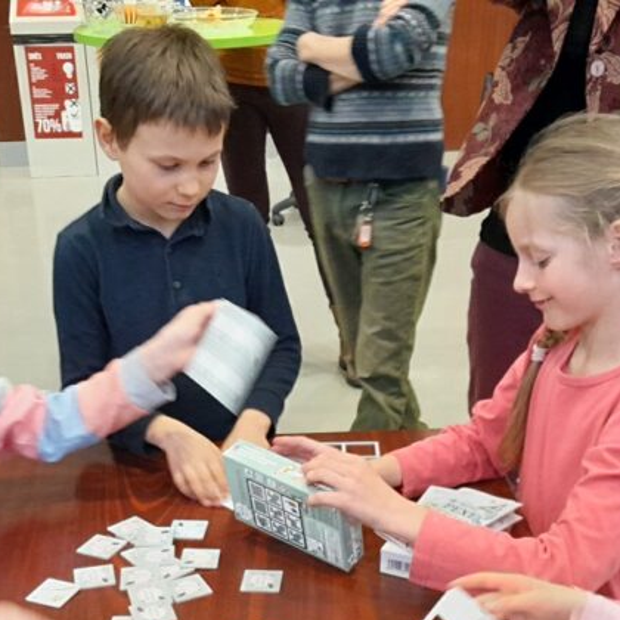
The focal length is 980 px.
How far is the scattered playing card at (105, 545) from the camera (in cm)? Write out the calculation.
Opposite edges: (76, 551), (127, 542)
Real size ≈ 6.7 cm
Size in pixels = sqrt((127 - 76)^2 + (551 - 542)^2) = 52 px
Distance from the camera = focal length * real size / size in pixels = 980 * 6.7 / 52 = 126.3 cm
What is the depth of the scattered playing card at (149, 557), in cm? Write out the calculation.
Opposite edges: (120, 557), (175, 556)
Real size ≈ 7.0 cm
Size in pixels = sqrt((175 - 120)^2 + (557 - 556)^2) = 55 px
Distance from the camera = focal length * real size / size in pixels = 980 * 7.0 / 55 = 124.7 cm
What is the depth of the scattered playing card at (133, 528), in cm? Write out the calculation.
Opposite edges: (107, 530), (154, 527)
Real size ≈ 6.4 cm
Size in pixels = sqrt((154 - 107)^2 + (530 - 527)^2) = 47 px
Distance from the camera = focal length * real size / size in pixels = 980 * 6.4 / 47 = 133.4 cm
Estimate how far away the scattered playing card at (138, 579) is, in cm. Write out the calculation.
Opposite edges: (119, 577), (153, 577)
Real size ≈ 4.2 cm
Size in pixels = 153 - 119 = 34 px
Distance from the camera = focal length * real size / size in pixels = 980 * 4.2 / 34 = 121.1 cm
